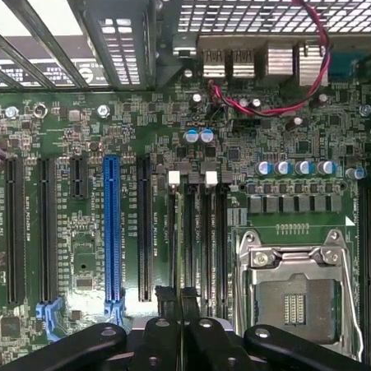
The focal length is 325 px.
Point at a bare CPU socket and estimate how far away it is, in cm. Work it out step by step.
Position in the image: (294, 305)
Edges: (236, 293), (352, 293)
Apparent span = 352 − 236 = 116 px
Actual span ≈ 7.4 cm
Depth = focal length × actual span ÷ apparent span = 325 × 7.4 ÷ 116 = 20.7 cm
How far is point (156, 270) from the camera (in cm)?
20.7
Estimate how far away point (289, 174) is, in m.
0.21
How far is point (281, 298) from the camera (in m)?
0.21
